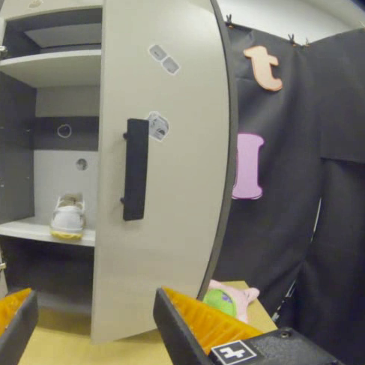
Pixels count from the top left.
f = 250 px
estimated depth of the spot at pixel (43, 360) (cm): 34.0
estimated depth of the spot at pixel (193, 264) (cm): 45.8
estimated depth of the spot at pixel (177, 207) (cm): 40.7
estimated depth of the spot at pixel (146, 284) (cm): 39.7
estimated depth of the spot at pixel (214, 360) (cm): 7.1
